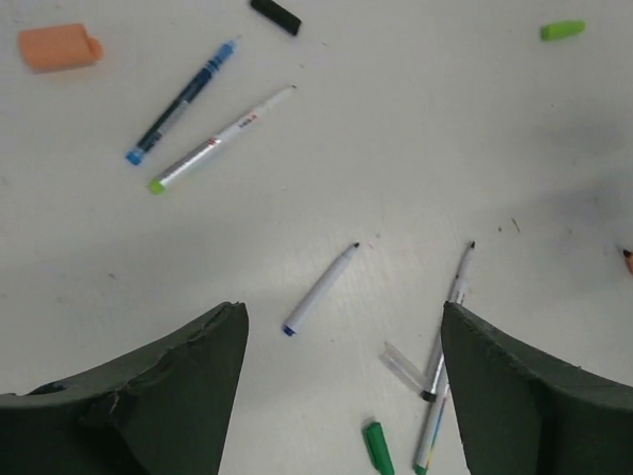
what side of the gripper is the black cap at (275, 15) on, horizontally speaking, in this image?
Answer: Left
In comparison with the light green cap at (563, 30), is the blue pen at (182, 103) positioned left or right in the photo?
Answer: Left
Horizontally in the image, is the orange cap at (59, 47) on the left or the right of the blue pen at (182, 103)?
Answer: Left
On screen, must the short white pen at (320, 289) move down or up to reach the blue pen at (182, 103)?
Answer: Up
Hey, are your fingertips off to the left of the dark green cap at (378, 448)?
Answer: Yep
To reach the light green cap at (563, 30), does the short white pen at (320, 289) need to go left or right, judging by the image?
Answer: Right
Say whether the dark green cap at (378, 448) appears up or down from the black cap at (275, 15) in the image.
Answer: Down
